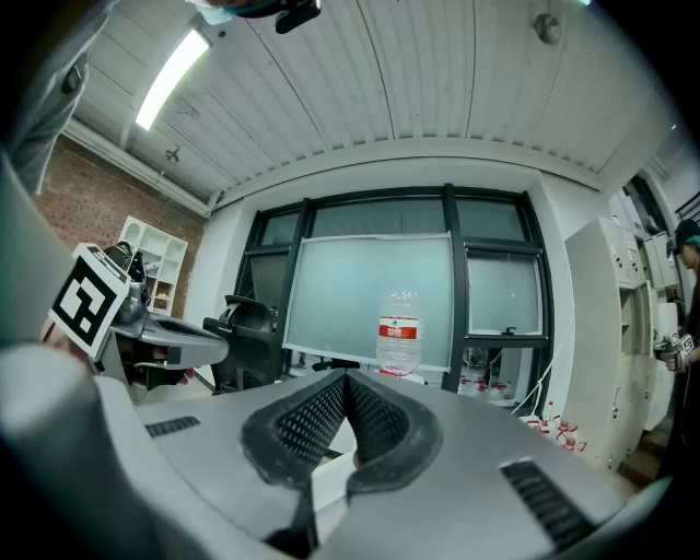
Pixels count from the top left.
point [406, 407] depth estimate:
60 mm
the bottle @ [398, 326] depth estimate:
737 mm
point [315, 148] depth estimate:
1428 mm
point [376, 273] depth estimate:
1492 mm
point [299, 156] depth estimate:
1545 mm
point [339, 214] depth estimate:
1842 mm
